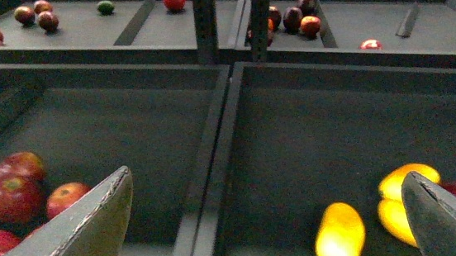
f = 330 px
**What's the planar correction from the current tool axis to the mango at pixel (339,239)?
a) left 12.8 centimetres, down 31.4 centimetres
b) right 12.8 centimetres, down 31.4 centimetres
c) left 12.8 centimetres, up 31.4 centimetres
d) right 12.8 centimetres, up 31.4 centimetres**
b

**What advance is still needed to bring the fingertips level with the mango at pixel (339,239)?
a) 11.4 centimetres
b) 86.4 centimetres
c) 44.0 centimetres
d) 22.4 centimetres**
d

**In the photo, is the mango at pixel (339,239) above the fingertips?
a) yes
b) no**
b

